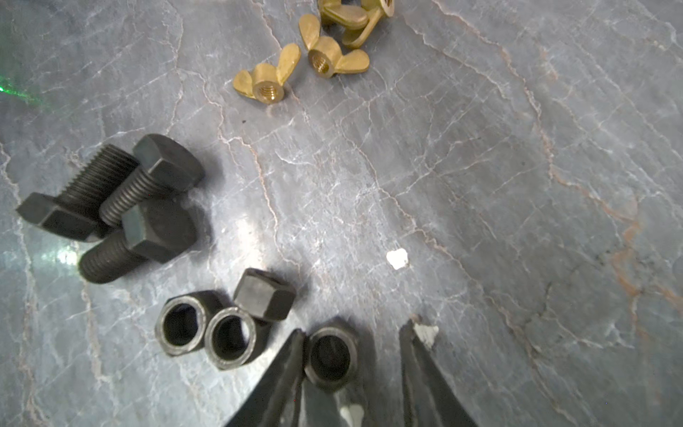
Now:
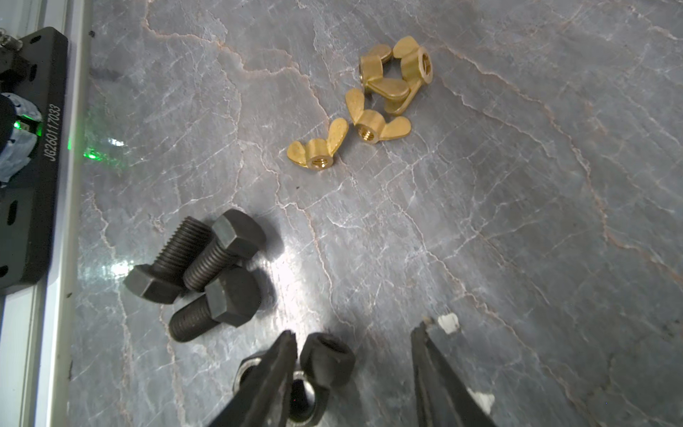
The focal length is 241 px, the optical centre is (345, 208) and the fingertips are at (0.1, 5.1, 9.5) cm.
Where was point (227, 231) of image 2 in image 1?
[152, 154]
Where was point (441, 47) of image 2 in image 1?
out of view
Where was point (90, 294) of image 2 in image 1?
out of view
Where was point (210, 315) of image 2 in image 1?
[126, 245]
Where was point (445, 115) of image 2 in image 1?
[405, 53]
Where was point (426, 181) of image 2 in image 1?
[382, 118]
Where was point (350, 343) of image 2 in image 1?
[294, 281]
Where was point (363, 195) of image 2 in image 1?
[315, 131]
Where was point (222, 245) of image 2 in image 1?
[146, 171]
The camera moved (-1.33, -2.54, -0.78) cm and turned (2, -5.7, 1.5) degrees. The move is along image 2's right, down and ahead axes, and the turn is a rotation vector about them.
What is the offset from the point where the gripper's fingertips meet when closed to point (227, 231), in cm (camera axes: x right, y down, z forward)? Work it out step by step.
Same point in image 1: (152, 154)
Lens distortion: small
With the camera's turn undone = (152, 154) rotated by (-2, 5.7, -1.5) degrees = (189, 171)
Parallax in y = 171 - 231 = -60 px
Pixels from centre = 171 - 208 = -37 px
Depth = (focal length × move down - pixels from centre × move ahead) / parallax = (241 × (-2.54) - (-37) × (-0.78)) / (-60) = (-612.14 - 28.86) / (-60) = -641 / (-60) = 10.7 cm
Right of the camera = (x - centre x) × depth / focal length = (227 - 345) × 10.7 / 241 = -5.2 cm
Down from the camera = (y - centre y) × depth / focal length = (231 - 208) × 10.7 / 241 = 1.0 cm
Offset = (right, down, depth) - fingertips = (-5.2, 1.0, 10.7) - (0.1, 5.1, 9.5) = (-5.3, -4.1, 1.2) cm
Between the fingers? no
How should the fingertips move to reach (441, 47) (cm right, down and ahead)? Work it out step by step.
Same point in image 1: out of view, so can't triangulate
Depth ≈ 14.8 cm
Right of the camera ≈ 5.9 cm
Down from the camera ≈ -9.2 cm
Offset = (right, down, depth) - fingertips = (5.9, -9.2, 14.8) - (0.1, 5.1, 9.5) = (5.8, -14.3, 5.3) cm
Between the fingers? no
